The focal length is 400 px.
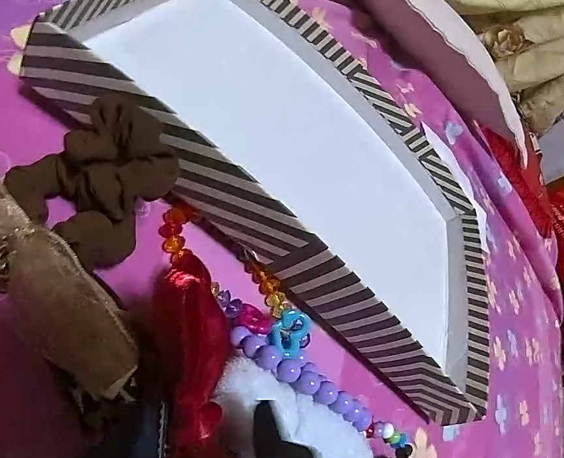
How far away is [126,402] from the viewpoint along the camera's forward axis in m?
0.125

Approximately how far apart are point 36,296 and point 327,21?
44.6cm

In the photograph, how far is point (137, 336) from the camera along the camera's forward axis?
0.127m

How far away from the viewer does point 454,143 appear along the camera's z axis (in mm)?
559

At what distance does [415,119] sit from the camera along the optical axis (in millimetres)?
473

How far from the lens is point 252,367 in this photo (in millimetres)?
146

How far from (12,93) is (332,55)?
10.22 inches

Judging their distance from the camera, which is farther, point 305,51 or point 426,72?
point 426,72

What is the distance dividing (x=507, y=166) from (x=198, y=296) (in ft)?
2.677

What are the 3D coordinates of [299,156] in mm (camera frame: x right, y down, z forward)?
(12, -48, 261)

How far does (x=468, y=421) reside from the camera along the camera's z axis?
0.228m

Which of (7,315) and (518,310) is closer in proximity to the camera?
(7,315)

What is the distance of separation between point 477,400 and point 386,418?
7.4 centimetres

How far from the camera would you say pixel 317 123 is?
29.8cm

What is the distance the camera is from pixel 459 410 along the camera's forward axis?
0.729 feet

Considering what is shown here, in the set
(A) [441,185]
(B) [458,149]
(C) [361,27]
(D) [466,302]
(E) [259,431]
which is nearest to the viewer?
(E) [259,431]

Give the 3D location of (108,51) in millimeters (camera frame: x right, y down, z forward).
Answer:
(-87, -101, 191)

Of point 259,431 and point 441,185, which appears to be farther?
point 441,185

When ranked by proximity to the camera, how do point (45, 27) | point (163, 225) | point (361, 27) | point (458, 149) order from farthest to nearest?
point (458, 149)
point (361, 27)
point (163, 225)
point (45, 27)

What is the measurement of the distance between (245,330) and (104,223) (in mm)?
71

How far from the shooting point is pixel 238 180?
0.155 metres

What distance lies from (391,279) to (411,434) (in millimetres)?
108

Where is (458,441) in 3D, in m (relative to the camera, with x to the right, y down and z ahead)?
(0.155, 0.163, 0.277)
